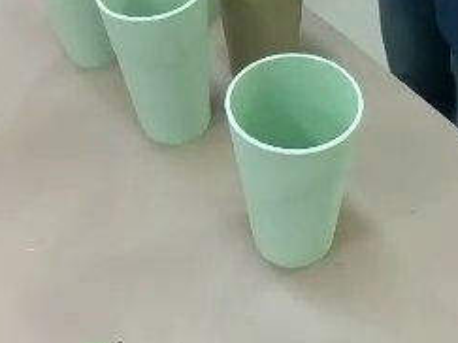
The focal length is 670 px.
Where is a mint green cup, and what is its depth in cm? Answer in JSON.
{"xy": [294, 108], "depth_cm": 48.6}
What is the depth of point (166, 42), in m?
0.514
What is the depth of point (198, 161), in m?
0.610
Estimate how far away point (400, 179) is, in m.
0.590
